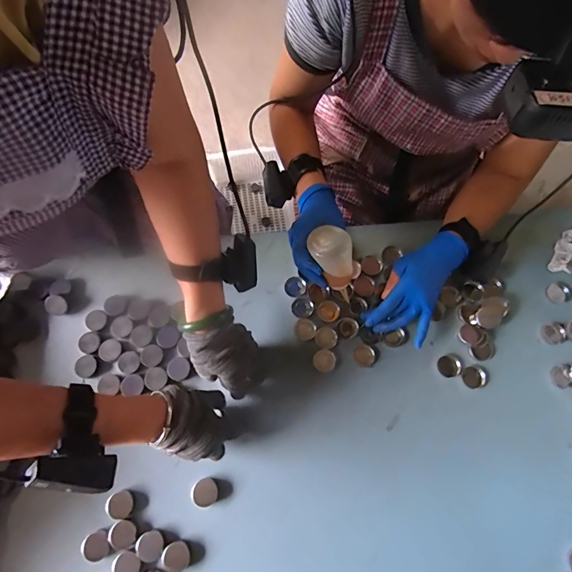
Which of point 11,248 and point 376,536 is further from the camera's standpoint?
point 376,536

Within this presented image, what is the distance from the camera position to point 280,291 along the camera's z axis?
0.604 metres

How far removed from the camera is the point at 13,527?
19.00 inches

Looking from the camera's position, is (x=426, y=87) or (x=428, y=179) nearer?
(x=426, y=87)

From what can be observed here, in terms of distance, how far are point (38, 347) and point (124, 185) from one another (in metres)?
0.308

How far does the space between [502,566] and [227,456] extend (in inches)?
15.15

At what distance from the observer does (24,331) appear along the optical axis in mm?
579

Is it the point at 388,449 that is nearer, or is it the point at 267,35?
the point at 388,449

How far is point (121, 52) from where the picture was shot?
220 mm

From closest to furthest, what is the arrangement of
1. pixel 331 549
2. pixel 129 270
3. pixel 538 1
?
1. pixel 538 1
2. pixel 331 549
3. pixel 129 270

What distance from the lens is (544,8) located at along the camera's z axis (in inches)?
9.47

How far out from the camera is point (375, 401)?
57.0cm

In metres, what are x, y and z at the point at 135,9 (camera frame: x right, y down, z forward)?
(-0.087, -0.160, 0.217)

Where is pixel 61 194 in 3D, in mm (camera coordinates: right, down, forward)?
(-165, -67, 276)

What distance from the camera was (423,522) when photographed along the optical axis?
1.659ft

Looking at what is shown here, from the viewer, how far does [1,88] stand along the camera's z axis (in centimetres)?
20.9

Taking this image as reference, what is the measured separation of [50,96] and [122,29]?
6.0 cm

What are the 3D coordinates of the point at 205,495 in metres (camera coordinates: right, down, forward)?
(-0.109, 0.283, 0.508)

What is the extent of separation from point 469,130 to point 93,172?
485mm

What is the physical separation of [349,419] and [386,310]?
0.568 feet

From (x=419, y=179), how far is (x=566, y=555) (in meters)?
0.608

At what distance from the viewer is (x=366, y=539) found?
500 millimetres

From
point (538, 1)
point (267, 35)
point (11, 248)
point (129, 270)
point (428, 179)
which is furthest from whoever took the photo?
point (267, 35)
